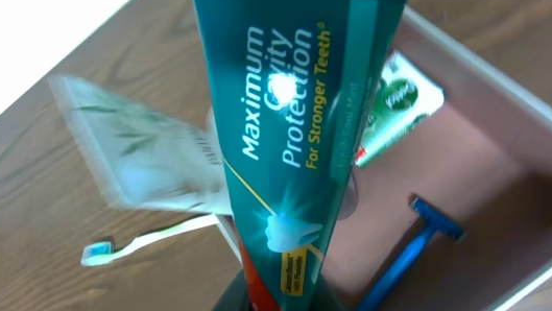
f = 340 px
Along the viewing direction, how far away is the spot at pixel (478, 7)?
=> Approximately 11.5 inches.
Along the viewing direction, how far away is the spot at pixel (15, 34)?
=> Approximately 17.6 inches.
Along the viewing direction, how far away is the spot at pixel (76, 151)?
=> Approximately 17.6 inches.
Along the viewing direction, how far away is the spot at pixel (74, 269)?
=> Approximately 15.9 inches.
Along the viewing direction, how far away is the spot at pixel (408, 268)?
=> Approximately 10.4 inches.
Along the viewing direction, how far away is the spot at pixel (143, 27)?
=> Approximately 17.7 inches.
